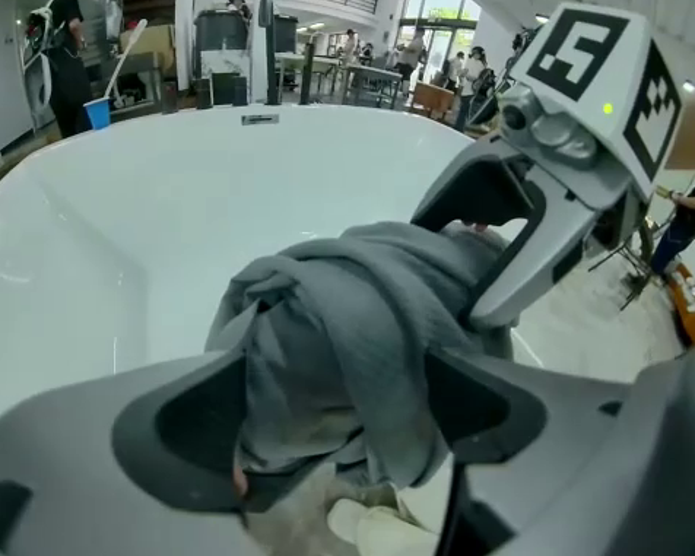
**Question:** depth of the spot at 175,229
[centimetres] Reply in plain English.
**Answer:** The depth of the spot at 175,229 is 58.5 cm.

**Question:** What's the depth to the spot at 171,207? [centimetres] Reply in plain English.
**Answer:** Judging by eye, the spot at 171,207 is 53.4 cm from the camera.

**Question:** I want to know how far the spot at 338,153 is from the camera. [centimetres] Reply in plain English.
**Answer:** The spot at 338,153 lies at roughly 69.9 cm from the camera.

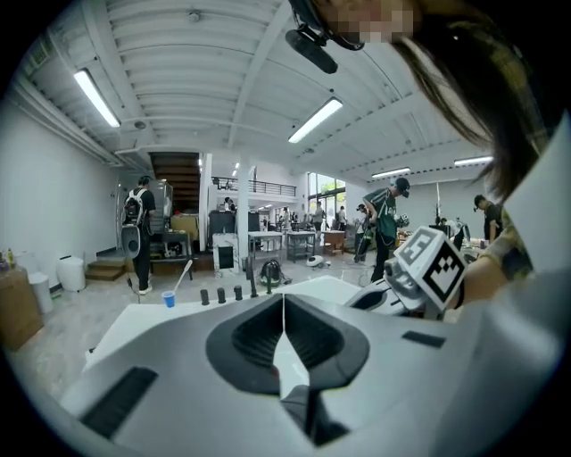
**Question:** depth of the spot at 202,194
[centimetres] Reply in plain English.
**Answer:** The depth of the spot at 202,194 is 268.3 cm.

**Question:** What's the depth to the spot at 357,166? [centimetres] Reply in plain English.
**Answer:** Judging by eye, the spot at 357,166 is 370.1 cm from the camera.

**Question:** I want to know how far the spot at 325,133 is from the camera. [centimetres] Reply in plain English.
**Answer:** The spot at 325,133 lies at roughly 232.2 cm from the camera.

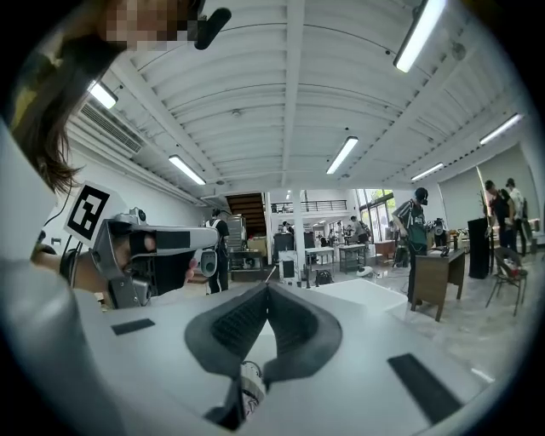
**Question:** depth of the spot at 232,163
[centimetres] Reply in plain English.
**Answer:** The depth of the spot at 232,163 is 271.8 cm.

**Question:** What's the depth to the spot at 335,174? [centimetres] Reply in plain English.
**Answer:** Judging by eye, the spot at 335,174 is 333.3 cm from the camera.

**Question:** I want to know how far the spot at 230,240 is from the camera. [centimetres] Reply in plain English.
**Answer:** The spot at 230,240 lies at roughly 381.4 cm from the camera.

